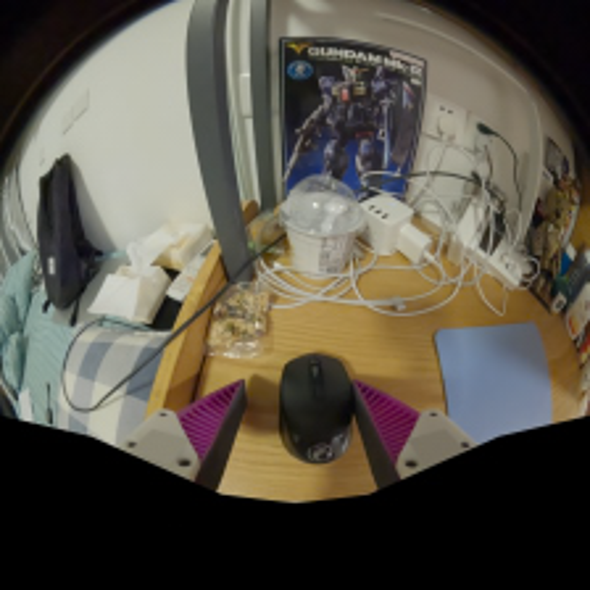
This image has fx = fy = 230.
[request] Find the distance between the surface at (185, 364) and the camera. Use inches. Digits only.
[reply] 7.5
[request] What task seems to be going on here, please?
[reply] The gripper seems to be picking up or putting down a computer mouse on the desk.
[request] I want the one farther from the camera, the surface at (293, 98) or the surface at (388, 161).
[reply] surface at (388, 161)
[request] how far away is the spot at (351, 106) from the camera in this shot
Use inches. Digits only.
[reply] 8.3
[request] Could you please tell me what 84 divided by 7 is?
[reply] 12
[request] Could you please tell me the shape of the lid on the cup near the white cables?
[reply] A rounded dome
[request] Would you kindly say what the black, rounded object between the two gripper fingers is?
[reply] A computer mouse
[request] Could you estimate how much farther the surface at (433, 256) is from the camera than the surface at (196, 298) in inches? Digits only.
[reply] 2.2
